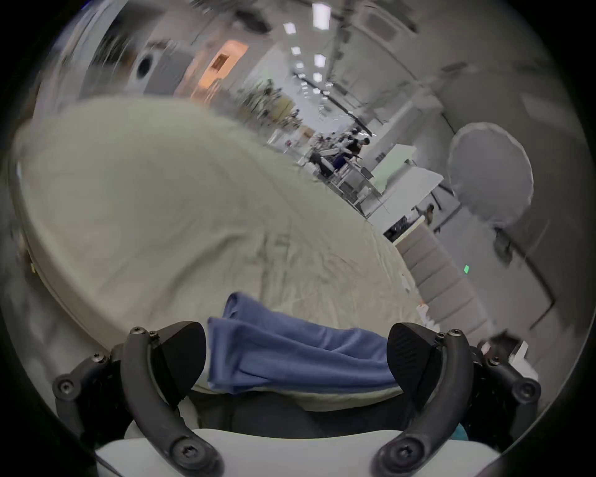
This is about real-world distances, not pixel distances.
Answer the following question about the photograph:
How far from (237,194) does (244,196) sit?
13 mm

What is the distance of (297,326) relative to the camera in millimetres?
211

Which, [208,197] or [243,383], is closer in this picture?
[243,383]

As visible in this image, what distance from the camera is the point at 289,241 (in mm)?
321

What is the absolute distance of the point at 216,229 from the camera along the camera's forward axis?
206 millimetres

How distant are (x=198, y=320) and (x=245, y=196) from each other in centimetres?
21.5

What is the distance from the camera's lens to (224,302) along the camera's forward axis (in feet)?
0.53

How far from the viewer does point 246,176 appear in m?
0.33

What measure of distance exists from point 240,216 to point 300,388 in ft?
0.80

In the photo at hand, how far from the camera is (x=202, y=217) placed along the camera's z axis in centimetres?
19.8

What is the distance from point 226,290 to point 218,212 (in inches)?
4.31

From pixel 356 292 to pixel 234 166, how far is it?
40.5 centimetres

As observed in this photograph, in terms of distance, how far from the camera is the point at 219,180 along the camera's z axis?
26.0 centimetres

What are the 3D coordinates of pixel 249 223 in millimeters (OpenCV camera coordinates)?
(-75, -24, 260)

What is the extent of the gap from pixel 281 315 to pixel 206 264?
0.11m

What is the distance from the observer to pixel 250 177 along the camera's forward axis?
341 millimetres

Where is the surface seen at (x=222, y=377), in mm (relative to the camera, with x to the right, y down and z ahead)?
(-66, 121, 115)

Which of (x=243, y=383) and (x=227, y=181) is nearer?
(x=243, y=383)

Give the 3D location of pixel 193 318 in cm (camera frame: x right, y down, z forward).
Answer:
(-9.3, 7.0, 12.9)

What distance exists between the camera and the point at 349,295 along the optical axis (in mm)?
388
